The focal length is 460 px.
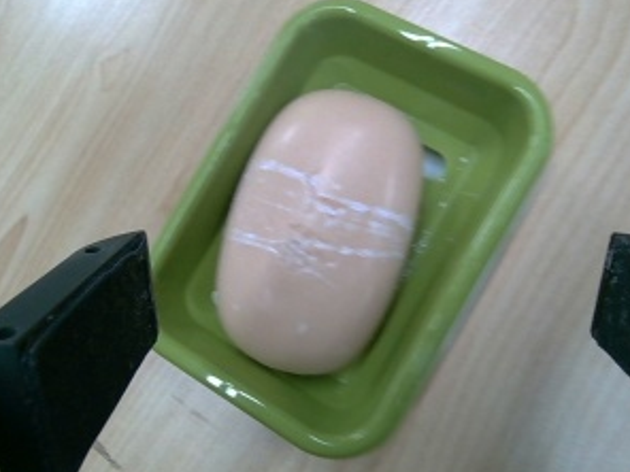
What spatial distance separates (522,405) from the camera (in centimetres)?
15.7

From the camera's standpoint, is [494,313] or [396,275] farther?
[494,313]

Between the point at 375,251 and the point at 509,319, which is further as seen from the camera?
the point at 509,319

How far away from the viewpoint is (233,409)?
0.17 metres

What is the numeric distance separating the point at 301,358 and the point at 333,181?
55mm

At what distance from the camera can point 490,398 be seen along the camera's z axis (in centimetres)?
15.9

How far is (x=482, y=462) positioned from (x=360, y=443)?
2.18 inches

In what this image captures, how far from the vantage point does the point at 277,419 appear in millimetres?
134

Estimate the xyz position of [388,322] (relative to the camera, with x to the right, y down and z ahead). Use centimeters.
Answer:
(2.5, 2.9, 15.6)

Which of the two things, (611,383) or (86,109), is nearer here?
(611,383)

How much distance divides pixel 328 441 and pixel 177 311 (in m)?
0.07

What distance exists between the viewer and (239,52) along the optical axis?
193 mm

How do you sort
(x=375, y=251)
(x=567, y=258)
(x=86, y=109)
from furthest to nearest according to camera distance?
(x=86, y=109) → (x=567, y=258) → (x=375, y=251)

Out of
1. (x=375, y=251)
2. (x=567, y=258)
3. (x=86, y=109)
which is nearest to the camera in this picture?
(x=375, y=251)

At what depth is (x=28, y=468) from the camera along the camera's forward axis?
6.3 cm

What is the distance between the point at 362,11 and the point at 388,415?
0.419 ft

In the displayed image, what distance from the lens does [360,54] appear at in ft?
0.54

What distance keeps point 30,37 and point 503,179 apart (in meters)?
0.21

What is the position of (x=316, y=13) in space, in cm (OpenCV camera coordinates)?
(0.0, -7.4, 15.5)

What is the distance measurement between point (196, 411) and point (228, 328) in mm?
50

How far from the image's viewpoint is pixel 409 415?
0.16 m

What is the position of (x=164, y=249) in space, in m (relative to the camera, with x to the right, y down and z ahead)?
(-0.049, 0.005, 0.152)

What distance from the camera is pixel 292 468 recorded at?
0.547 ft
